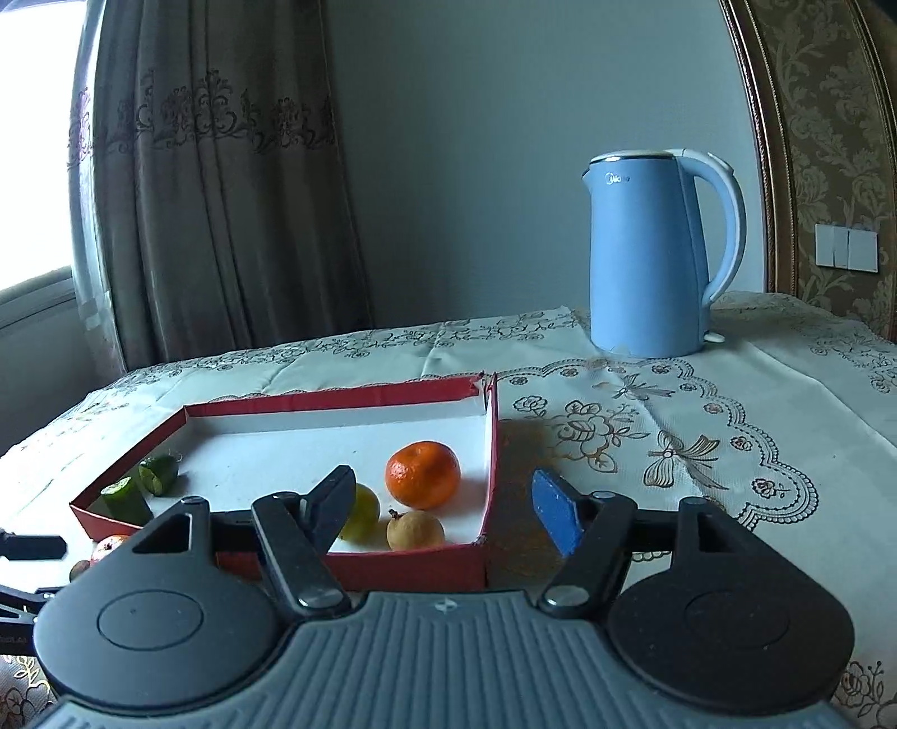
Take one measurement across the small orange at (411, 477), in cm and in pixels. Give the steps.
Real size: about 4.4 cm
Edges: (386, 483), (459, 468)
Size in the image = sqrt((459 - 386)^2 + (483 - 468)^2) = 75 px
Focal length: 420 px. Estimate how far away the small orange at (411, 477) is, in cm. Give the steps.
Depth = focal length * real size / size in the image = 420 * 4.4 / 75 = 24.6 cm
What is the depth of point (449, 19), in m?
0.94
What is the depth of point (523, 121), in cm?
98.7
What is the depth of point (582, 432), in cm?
30.0
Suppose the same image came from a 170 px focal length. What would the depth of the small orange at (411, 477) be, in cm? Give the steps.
Depth = focal length * real size / size in the image = 170 * 4.4 / 75 = 10.0 cm
